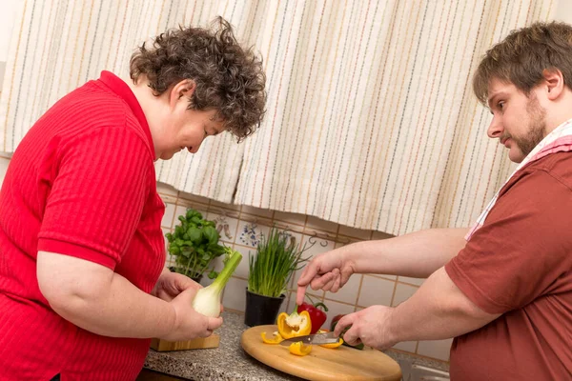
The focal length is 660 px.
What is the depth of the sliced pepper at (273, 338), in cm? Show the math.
Edges: (261, 339), (283, 338)
True size ≈ 5.8 cm
Size in pixels = √((283 - 261)² + (339 - 338)²) = 22 px
Distance = focal length × true size / size in pixels = 660 × 5.8 / 22 = 174.0 cm
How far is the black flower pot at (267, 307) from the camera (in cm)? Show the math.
Edges: (245, 297), (285, 297)
True size ≈ 11.9 cm
Size in pixels = 285 - 245 = 40 px
Distance = focal length × true size / size in pixels = 660 × 11.9 / 40 = 196.3 cm
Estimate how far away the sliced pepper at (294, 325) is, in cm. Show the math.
Edges: (276, 324), (311, 324)
True size ≈ 9.6 cm
Size in pixels = 311 - 276 = 35 px
Distance = focal length × true size / size in pixels = 660 × 9.6 / 35 = 181.0 cm
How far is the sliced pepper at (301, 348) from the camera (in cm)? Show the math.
Edges: (289, 345), (310, 352)
True size ≈ 5.5 cm
Size in pixels = √((310 - 289)² + (352 - 345)²) = 22 px
Distance = focal length × true size / size in pixels = 660 × 5.5 / 22 = 165.0 cm
